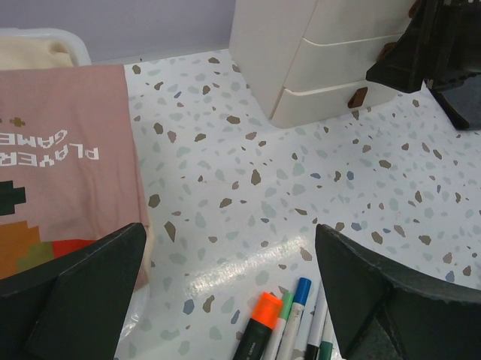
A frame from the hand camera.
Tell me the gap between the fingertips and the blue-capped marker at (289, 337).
9.1 inches

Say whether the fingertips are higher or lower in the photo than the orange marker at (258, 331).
higher

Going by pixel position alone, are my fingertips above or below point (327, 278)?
above

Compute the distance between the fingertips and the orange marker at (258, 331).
8.4 inches

